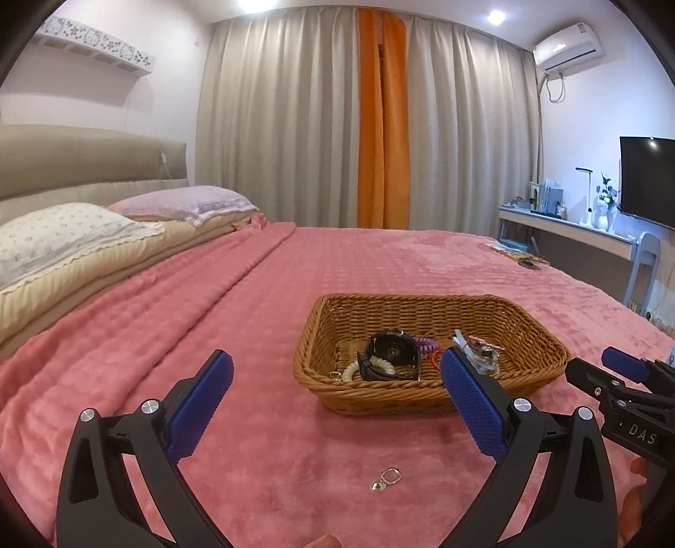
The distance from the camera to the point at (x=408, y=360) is 26 cm.
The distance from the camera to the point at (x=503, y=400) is 6 cm.
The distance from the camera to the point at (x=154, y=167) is 111 cm.
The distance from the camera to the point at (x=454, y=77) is 160 cm.
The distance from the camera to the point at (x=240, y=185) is 193 cm.
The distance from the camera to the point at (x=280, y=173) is 189 cm.
